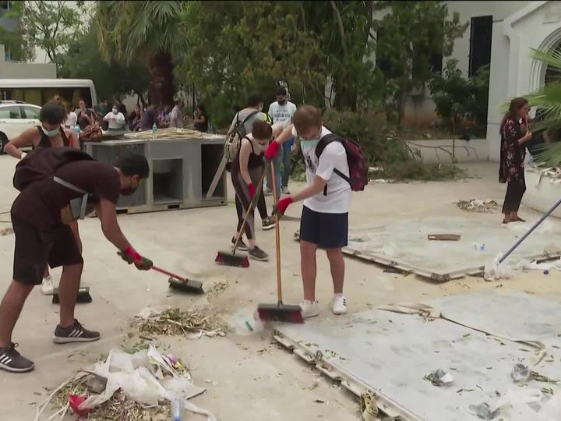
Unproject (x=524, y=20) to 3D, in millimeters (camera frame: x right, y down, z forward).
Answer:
(4571, -3558, 12762)

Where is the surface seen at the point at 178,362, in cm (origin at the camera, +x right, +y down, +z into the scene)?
(-60, 89, 387)

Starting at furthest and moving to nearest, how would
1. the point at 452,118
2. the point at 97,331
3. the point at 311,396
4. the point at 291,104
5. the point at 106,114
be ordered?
the point at 106,114 → the point at 452,118 → the point at 291,104 → the point at 97,331 → the point at 311,396

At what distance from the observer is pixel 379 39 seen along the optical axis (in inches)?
271

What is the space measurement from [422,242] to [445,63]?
29.1 ft

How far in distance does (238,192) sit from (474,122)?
416 inches

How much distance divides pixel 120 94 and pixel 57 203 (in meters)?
21.3

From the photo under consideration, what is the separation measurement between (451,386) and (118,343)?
6.74ft

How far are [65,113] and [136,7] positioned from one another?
1.58 metres

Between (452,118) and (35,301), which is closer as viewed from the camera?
(35,301)

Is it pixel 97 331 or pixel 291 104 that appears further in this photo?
pixel 291 104

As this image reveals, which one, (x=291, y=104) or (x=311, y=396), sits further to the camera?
(x=291, y=104)

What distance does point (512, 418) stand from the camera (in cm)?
329

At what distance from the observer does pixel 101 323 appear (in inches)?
180

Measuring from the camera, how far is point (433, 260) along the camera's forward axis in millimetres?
6162

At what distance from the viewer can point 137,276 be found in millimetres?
5678

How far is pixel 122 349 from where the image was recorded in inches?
162

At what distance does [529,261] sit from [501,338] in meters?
2.06

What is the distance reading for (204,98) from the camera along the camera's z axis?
1294 cm

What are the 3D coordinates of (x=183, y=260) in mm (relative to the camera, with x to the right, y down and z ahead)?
(-913, 473, 6228)

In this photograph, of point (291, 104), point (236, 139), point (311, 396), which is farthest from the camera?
point (291, 104)

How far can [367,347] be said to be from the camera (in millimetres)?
4126

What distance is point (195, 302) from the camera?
16.6 feet
